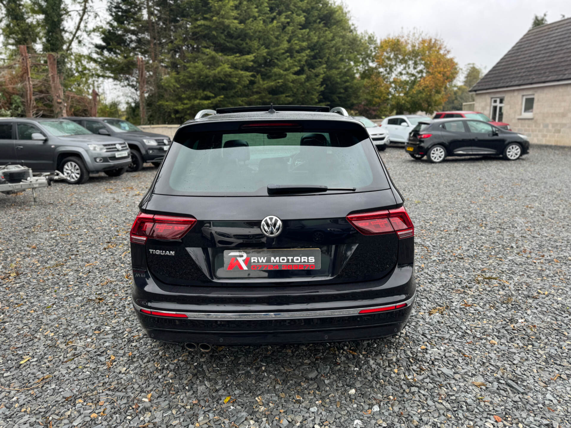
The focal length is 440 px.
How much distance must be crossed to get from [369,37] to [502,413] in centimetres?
3946

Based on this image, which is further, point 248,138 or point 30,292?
point 30,292

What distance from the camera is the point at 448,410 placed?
2.61 meters

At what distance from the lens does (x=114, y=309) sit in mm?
4059

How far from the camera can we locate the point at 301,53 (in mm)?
31547

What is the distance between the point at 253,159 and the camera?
2.73 metres

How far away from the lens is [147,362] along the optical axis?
3.17m

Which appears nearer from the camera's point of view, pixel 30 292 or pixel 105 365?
pixel 105 365

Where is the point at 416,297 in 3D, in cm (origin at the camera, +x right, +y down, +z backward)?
(124, 79, -413)

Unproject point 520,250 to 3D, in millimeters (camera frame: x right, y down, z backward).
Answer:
(3082, 474, -5746)

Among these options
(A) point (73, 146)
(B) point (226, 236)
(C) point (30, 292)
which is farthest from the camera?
(A) point (73, 146)

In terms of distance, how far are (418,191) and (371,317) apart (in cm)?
844

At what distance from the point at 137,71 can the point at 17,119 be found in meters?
16.8

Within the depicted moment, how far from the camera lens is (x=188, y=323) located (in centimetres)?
252

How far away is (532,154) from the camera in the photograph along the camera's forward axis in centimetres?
1914

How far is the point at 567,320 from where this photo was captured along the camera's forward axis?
12.4 ft

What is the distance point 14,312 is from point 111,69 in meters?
26.2

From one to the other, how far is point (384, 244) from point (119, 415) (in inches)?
73.5

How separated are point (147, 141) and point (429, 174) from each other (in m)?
9.30

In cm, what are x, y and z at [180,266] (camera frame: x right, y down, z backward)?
(-61, 30, -254)

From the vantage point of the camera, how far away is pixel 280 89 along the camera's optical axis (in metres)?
30.0

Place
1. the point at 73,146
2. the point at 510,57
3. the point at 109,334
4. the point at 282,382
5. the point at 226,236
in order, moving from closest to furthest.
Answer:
the point at 226,236 → the point at 282,382 → the point at 109,334 → the point at 73,146 → the point at 510,57

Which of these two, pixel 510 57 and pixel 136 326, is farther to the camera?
pixel 510 57
